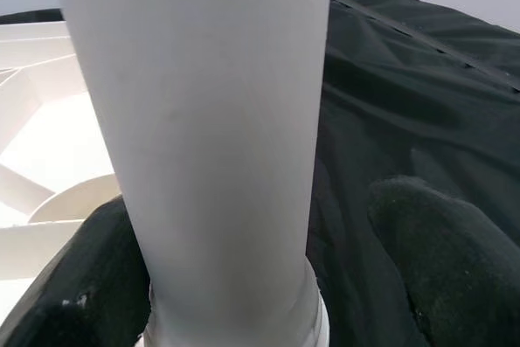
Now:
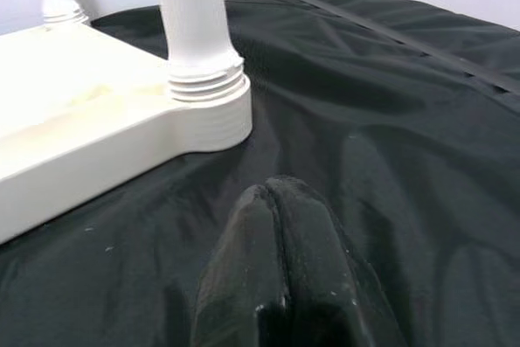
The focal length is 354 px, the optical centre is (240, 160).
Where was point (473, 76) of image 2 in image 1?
[519, 92]
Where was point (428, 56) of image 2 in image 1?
[472, 68]
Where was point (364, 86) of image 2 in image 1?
[416, 97]
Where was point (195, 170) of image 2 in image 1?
hidden
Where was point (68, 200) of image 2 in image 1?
hidden
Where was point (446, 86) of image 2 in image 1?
[497, 103]
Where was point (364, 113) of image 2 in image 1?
[423, 126]
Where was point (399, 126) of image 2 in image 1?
[461, 143]
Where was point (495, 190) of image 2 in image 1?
out of view
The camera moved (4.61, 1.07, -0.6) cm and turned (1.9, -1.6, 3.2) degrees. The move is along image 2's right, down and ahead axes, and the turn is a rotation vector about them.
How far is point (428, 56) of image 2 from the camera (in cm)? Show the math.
Match in image 1: (472, 68)
Lens distortion: small
Corrected for the turn = (472, 68) rotated by (-1.9, 1.6, -3.2) degrees = (479, 66)
Disparity in x = 479 - 428 = 51 px
Pixels from centre = 479 - 240 = 239 px
Depth = (focal length * move right - pixels from centre * move ahead) / disparity = (354 * 4.61 - 239 * (-0.6)) / 51 = (1631.94 - (-143.4)) / 51 = 1775.34 / 51 = 34.8 cm
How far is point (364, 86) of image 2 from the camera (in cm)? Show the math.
Match in image 1: (416, 97)
Lens distortion: small
Corrected for the turn = (416, 97) rotated by (-1.9, 1.6, -3.2) degrees = (424, 98)
Disparity in x = 424 - 364 = 60 px
Pixels from centre = 424 - 240 = 184 px
Depth = (focal length * move right - pixels from centre * move ahead) / disparity = (354 * 4.61 - 184 * (-0.6)) / 60 = (1631.94 - (-110.4)) / 60 = 1742.34 / 60 = 29.0 cm
